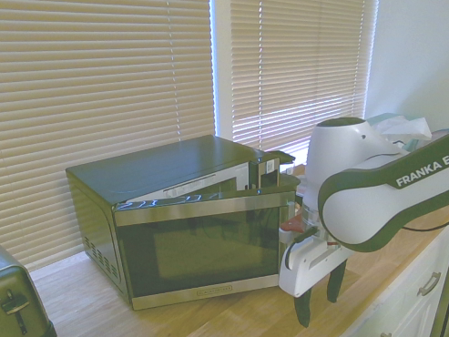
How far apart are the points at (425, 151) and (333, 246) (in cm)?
24.7
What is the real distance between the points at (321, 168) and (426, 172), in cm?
17.2
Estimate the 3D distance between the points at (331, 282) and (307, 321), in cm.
9.3
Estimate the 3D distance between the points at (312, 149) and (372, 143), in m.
0.08
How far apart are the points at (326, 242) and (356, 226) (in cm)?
16.4
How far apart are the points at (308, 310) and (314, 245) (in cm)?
12.9
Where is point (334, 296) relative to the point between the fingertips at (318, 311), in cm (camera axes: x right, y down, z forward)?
3.3, -2.2, 1.6
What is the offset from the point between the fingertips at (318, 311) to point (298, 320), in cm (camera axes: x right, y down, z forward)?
-4.0, 0.7, -2.8
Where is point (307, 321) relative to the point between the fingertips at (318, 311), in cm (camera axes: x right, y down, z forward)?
-2.7, 0.4, -4.4
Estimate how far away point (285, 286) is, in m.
0.55
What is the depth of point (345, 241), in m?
0.42
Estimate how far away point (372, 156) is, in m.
0.48
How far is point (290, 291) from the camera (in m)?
0.54
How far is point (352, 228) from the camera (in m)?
0.40
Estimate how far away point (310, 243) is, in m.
0.54
